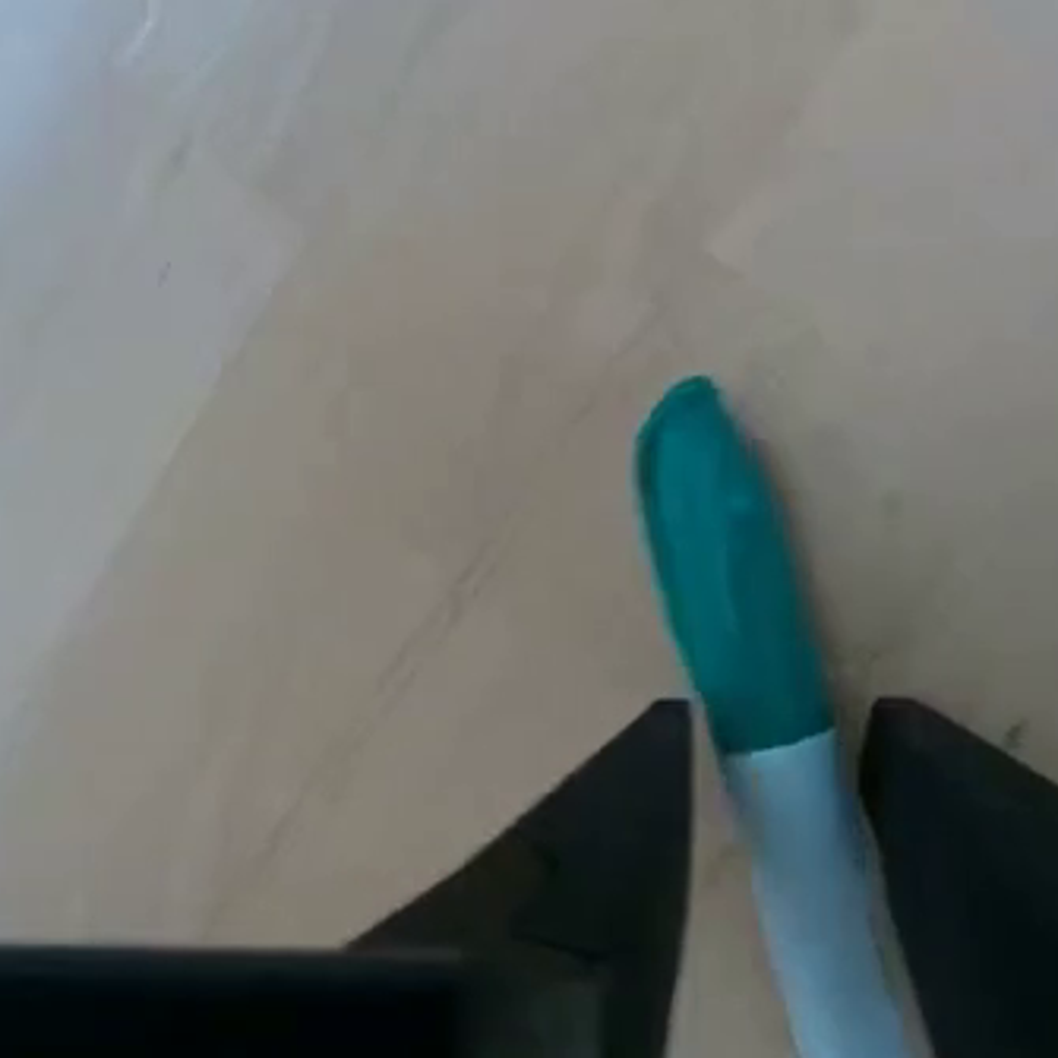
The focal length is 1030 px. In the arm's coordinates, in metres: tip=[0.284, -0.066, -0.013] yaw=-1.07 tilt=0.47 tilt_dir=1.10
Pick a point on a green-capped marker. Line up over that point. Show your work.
Green-capped marker: pixel (731, 601)
Where the gripper would land: (754, 742)
Gap right in the image ≈ 0.000 m
Gap up in the image ≈ 0.015 m
Image right, in the arm's axes = (cos(yaw), sin(yaw)) = (cos(-1.07), sin(-1.07)) = (0.480, -0.877)
Image up, in the arm's axes = (-sin(yaw), cos(yaw)) = (0.877, 0.480)
Move = gap right × image right + gap up × image up = 0.000 × (0.480, -0.877) + 0.015 × (0.877, 0.480) = (0.013, 0.007) m
Target = tip + move = (0.284, -0.066) + (0.013, 0.007) = (0.297, -0.059) m
Distance to move = √(0.013² + 0.007²) = 0.015 m
Lined up before the move (within 0.02 m)? 0.015 < 0.02, so yes
